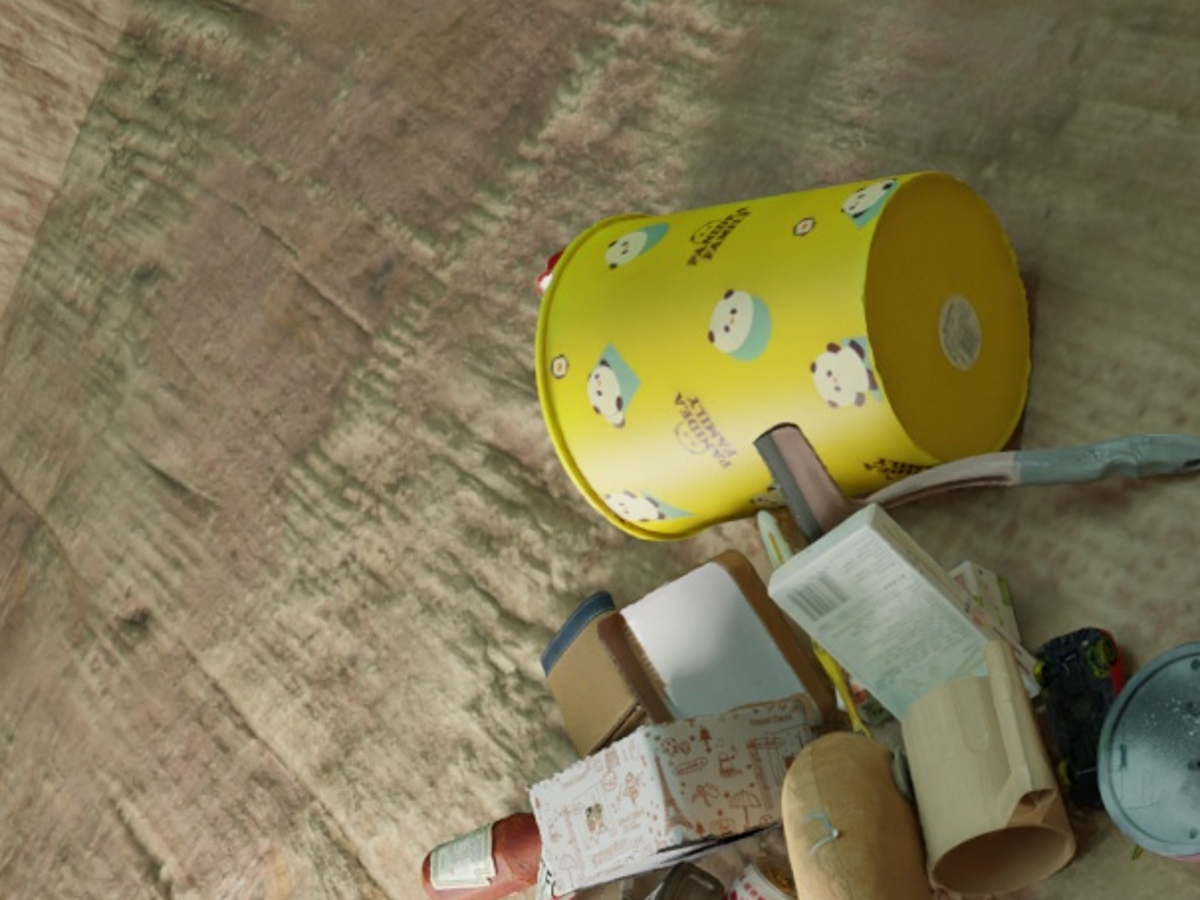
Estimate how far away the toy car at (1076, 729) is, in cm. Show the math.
Opposite edges: (1085, 627), (1085, 811)
Actual size parallel to the image plane ≈ 10.7 cm
Apparent size = 811 − 627 = 184 px
Focal length ≈ 1820 px
Depth = focal length × actual size / apparent size = 1820 × 10.7 / 184 = 105.8 cm
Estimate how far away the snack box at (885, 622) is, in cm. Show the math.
Opposite edges: (840, 523), (1033, 692)
Actual size parallel to the image plane ≈ 15.5 cm
Apparent size = √((1033 − 840)² + (692 − 523)²) = 257 px
Depth = focal length × actual size / apparent size = 1820 × 15.5 / 257 = 109.8 cm
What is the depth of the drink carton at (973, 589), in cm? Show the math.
Opposite edges: (843, 673), (1021, 635)
Actual size parallel to the image plane ≈ 11.5 cm
Apparent size = √((1021 − 843)² + (673 − 635)²) = 182 px
Depth = focal length × actual size / apparent size = 1820 × 11.5 / 182 = 115.0 cm
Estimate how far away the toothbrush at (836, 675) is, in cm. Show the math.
Opposite edges: (762, 509), (862, 734)
Actual size parallel to the image plane ≈ 15.8 cm
Apparent size = √((862 − 762)² + (734 − 509)²) = 246 px
Depth = focal length × actual size / apparent size = 1820 × 15.8 / 246 = 116.9 cm
